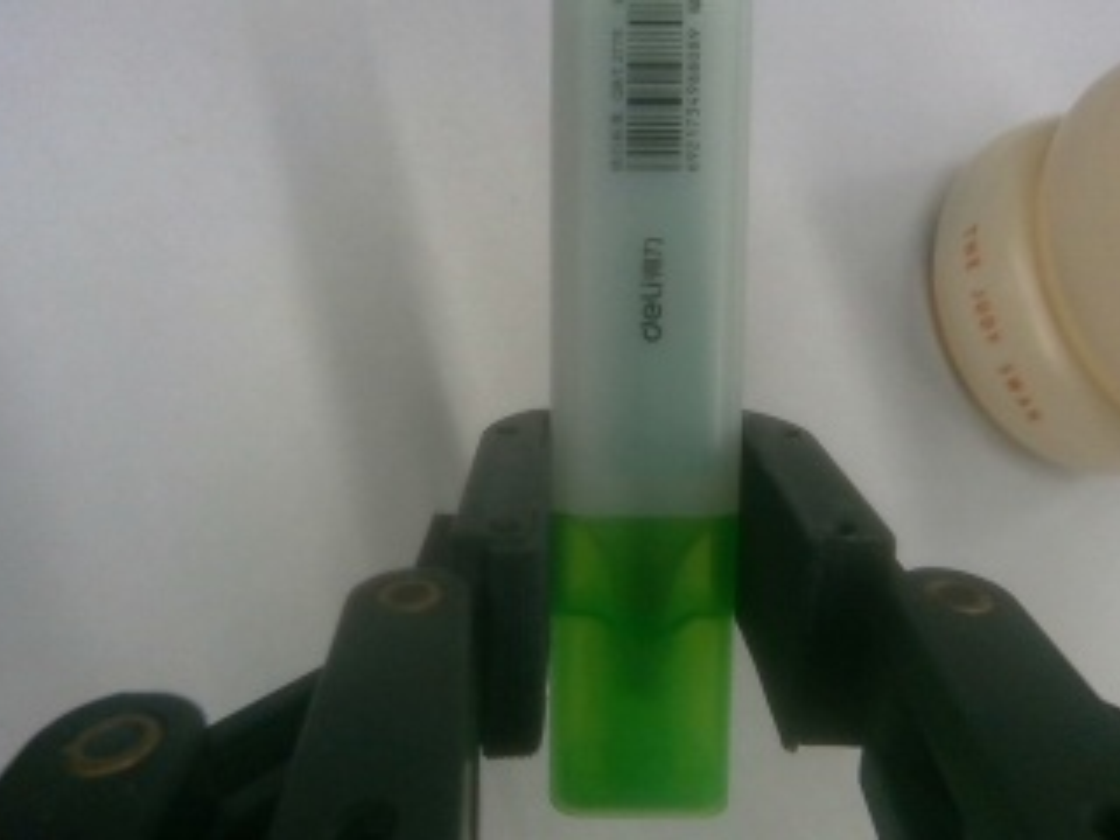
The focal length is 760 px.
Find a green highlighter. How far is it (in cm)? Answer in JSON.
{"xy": [642, 435], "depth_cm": 7.7}
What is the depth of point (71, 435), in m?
0.13
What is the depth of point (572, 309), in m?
0.08
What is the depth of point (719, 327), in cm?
7.7
